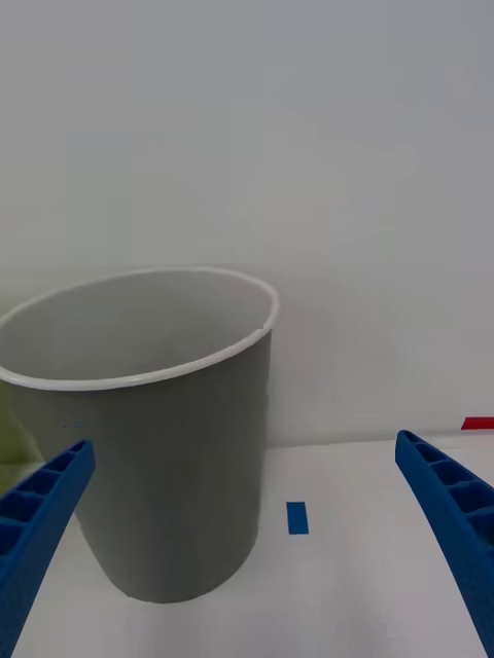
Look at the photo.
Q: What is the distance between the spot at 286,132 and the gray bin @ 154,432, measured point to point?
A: About 267 mm
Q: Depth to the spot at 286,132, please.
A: About 342 mm
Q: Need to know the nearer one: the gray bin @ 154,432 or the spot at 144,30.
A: The gray bin @ 154,432
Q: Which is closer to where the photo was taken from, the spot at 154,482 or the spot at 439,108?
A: The spot at 154,482
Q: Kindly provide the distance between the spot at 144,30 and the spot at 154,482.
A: About 331 mm
